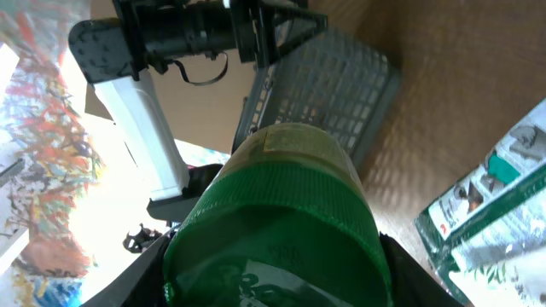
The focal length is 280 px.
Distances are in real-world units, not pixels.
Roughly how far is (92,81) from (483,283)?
1.672 feet

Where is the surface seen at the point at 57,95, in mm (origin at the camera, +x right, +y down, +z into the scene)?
(-1790, -477, 2303)

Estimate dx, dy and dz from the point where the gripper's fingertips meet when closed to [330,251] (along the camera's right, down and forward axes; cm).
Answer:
(1.6, -0.8, -2.1)

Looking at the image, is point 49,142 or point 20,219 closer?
point 49,142

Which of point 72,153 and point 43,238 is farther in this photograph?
point 43,238

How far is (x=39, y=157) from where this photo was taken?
2470 mm

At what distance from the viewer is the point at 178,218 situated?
0.434 meters

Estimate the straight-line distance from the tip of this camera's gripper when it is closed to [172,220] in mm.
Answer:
380

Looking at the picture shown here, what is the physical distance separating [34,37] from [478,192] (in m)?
2.890

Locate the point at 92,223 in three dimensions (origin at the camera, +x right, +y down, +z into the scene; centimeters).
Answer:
(-181.1, 72.6, 279.3)

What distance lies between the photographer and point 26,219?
2.659 metres

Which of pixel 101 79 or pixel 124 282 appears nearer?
pixel 124 282

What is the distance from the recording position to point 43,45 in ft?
7.029

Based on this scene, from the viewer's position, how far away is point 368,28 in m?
0.805

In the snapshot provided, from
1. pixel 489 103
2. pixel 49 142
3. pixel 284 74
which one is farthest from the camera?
pixel 49 142

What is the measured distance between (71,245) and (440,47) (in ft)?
11.582

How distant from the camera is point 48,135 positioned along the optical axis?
2.413 meters

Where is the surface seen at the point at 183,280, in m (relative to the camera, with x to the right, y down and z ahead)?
(-0.025, 0.037, 0.079)

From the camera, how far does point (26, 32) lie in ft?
6.871

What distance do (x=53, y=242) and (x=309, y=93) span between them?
3.362 metres

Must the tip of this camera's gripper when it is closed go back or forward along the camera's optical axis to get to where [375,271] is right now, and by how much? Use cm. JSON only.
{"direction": "back", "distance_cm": 2.0}

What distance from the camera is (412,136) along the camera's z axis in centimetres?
52.7

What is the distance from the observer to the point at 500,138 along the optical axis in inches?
14.50

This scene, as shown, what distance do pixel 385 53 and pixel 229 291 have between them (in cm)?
73.5

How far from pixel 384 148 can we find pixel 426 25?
26.9 centimetres

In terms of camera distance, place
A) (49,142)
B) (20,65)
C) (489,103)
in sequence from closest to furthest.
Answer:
(489,103) → (20,65) → (49,142)

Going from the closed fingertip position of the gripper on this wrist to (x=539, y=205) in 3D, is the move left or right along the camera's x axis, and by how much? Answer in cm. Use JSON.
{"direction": "right", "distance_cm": 29.4}
